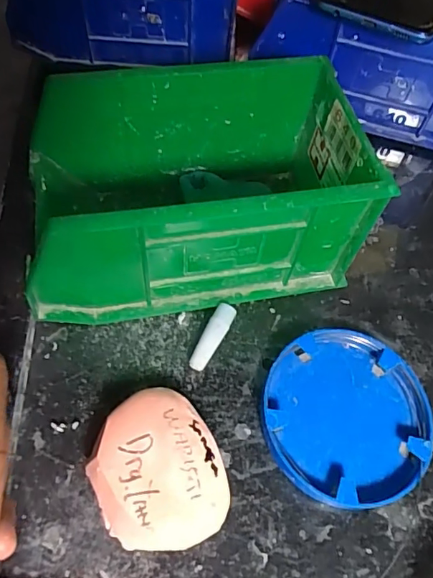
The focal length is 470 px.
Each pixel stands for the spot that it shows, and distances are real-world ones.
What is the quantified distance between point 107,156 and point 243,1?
0.221 meters

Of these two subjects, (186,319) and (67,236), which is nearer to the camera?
(67,236)

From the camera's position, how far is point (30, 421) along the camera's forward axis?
23.9 centimetres

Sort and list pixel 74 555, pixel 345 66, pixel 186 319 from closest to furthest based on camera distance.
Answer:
pixel 74 555, pixel 186 319, pixel 345 66

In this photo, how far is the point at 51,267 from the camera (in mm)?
212

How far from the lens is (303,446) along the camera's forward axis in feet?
0.780

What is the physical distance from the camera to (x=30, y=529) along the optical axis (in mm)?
218

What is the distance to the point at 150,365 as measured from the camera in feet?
0.849

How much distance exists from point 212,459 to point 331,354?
88 mm

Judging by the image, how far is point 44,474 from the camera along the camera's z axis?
22.8 centimetres

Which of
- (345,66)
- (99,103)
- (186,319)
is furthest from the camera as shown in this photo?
(345,66)

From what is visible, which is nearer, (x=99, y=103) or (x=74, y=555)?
(x=74, y=555)

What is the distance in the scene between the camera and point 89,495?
228 millimetres

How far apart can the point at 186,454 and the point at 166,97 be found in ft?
0.577

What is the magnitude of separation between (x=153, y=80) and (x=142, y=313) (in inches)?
4.87

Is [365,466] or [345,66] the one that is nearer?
[365,466]

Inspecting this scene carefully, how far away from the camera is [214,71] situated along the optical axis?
23.7 cm

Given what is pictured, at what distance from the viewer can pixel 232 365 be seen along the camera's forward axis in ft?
0.847

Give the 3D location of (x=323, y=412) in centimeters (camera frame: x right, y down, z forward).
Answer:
(5.3, 6.0, 24.5)

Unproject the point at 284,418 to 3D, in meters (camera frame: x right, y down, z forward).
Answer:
(0.032, 0.060, 0.232)

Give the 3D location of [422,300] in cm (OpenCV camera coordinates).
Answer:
(12.2, 0.6, 28.4)

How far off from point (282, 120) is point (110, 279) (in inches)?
5.50

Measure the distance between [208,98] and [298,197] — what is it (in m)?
0.092
